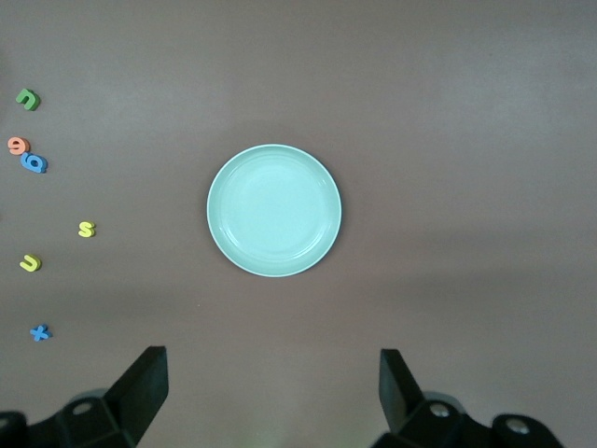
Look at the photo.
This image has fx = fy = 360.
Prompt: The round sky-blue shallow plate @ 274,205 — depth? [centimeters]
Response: 55.0 cm

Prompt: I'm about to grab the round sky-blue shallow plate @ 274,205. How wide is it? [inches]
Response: 7.8 in

